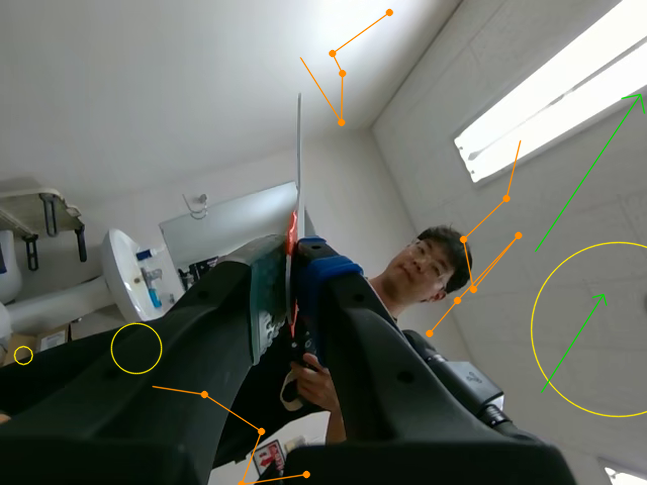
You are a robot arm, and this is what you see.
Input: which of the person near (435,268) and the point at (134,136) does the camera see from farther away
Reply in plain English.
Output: The point at (134,136) is further.
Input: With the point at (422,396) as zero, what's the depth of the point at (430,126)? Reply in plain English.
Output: That's about 1.93 m.
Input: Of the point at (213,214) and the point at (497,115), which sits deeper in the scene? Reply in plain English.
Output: That would be the point at (213,214).
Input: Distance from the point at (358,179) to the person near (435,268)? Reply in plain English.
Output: Estimated: 1.61 m.
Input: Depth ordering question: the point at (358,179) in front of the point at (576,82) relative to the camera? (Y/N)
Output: N
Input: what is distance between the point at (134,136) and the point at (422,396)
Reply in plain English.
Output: It's about 1.90 m.
